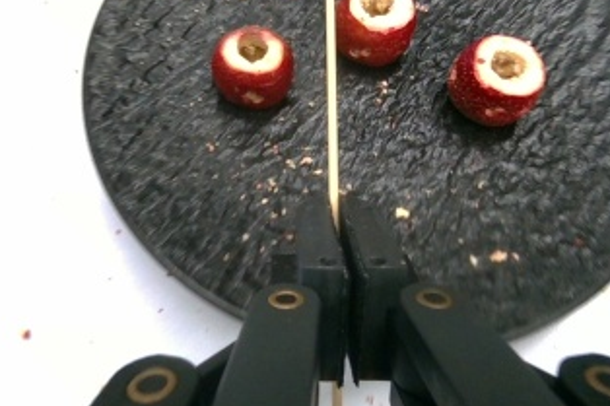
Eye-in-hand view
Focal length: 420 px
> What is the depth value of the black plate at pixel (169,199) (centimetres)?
13.4 cm
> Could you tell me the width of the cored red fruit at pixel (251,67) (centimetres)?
2.8 cm
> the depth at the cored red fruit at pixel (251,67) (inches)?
5.6 in
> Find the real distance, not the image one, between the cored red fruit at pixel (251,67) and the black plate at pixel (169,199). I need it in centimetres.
5.2 cm
